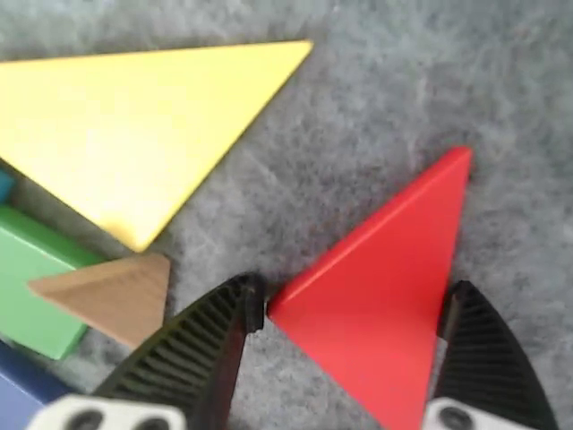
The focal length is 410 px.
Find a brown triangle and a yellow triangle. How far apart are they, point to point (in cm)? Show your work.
Brown triangle: at (117, 290), depth ≈ 10.4 cm
Yellow triangle: at (135, 125), depth ≈ 9.9 cm
Offset in the image plane ≈ 4.2 cm
Depth offset = 10.4 - 9.9 = 0.5 cm
Total distance = sqrt(offset in the image plane^2 + depth offset^2) = sqrt(4.2^2 + 0.5^2) = 4.2 cm
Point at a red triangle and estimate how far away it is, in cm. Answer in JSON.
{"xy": [385, 270], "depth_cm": 11.0}
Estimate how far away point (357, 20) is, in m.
0.100
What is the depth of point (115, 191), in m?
0.104
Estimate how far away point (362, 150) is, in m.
0.110
